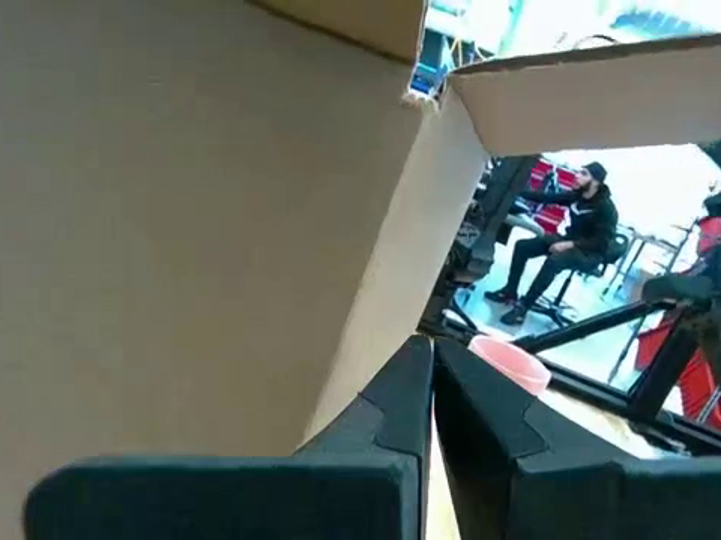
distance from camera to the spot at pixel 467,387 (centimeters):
8
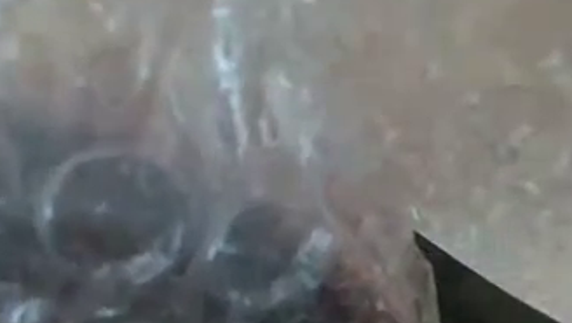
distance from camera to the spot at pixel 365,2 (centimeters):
16
